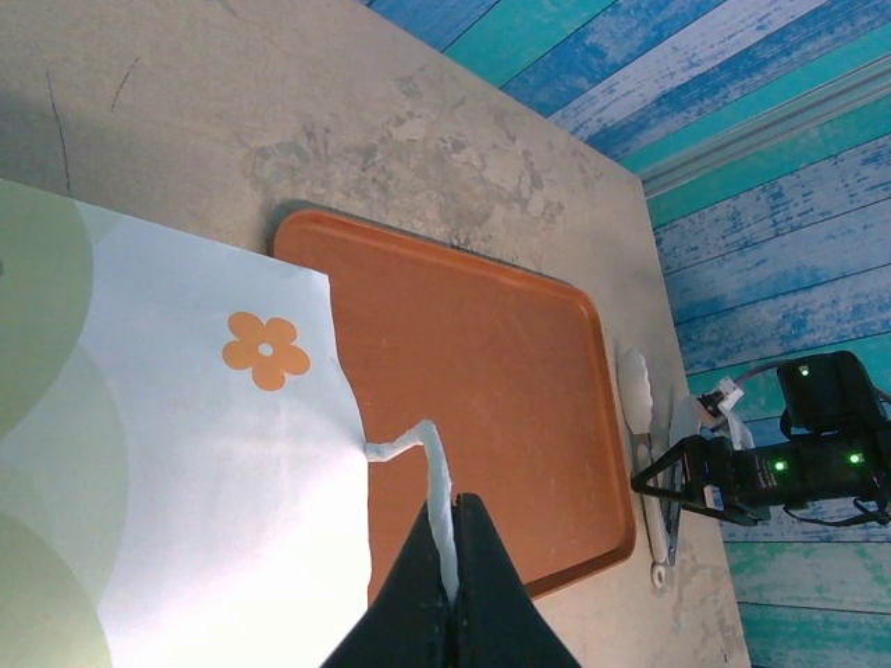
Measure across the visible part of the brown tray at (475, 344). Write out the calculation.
Real size ≈ 31.9 cm
Opposite edges: (411, 236), (583, 575)
Size in pixels = sqrt((583 - 411)^2 + (575 - 236)^2) = 380 px
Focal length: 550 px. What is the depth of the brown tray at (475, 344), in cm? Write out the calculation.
Depth = focal length * real size / size in pixels = 550 * 31.9 / 380 = 46.2 cm
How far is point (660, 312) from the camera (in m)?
0.749
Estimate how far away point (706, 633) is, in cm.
61.1
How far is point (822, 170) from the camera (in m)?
0.716
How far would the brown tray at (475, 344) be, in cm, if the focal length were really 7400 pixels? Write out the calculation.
Depth = focal length * real size / size in pixels = 7400 * 31.9 / 380 = 621.2 cm
